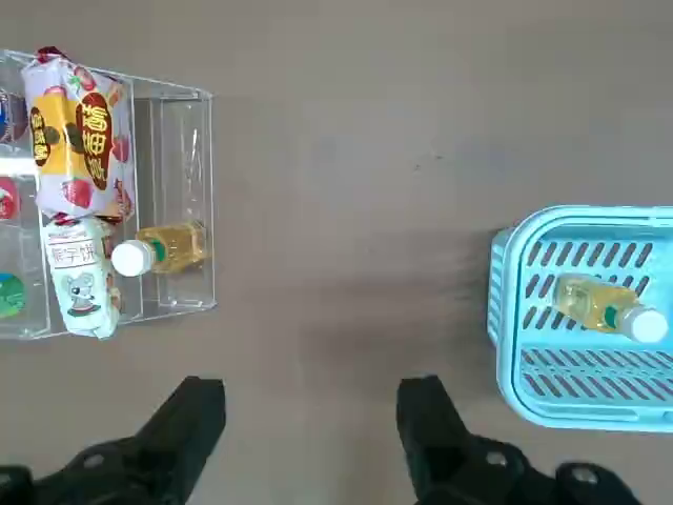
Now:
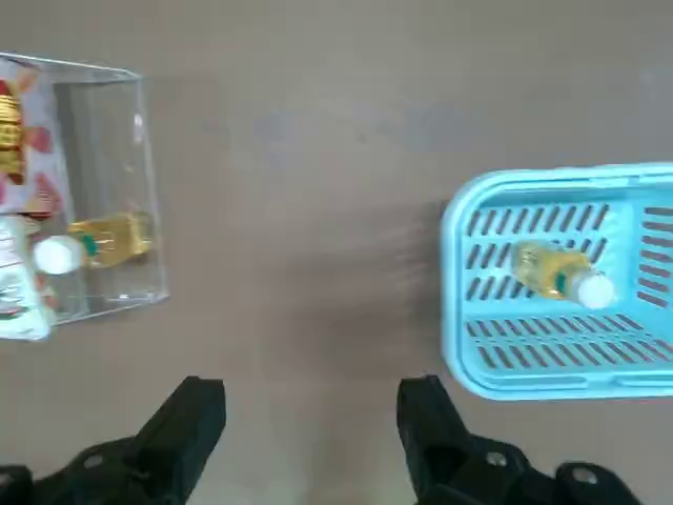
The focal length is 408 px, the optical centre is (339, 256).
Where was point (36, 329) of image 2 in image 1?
[102, 328]
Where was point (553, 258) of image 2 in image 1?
[603, 291]
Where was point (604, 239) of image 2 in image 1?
[646, 276]
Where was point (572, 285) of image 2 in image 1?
[624, 319]
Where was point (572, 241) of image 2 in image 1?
[615, 277]
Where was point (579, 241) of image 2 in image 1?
[622, 277]
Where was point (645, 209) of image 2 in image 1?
out of view
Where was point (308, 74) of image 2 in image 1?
[371, 103]
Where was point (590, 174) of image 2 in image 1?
[651, 213]
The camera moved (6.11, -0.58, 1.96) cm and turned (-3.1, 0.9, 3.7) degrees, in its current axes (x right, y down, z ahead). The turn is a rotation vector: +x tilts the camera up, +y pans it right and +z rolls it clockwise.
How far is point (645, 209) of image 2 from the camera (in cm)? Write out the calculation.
Match in image 1: out of view, so can't triangulate
Estimated depth ≈ 52.5 cm
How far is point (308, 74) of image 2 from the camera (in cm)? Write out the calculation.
Match in image 1: (371, 103)
Lens distortion: small
Corrected for the turn = (371, 103) rotated by (3.1, -0.9, -3.7) degrees = (354, 76)
Disparity in x = 354 − 308 = 46 px
Pixels from centre = 354 − 339 = 15 px
Depth = (focal length × move right − pixels from centre × move ahead) ÷ disparity = (408 × 6.11 − 15 × 1.96) ÷ 46 = (2492.88 − 29.4) ÷ 46 = 2463.48 ÷ 46 = 53.6 cm
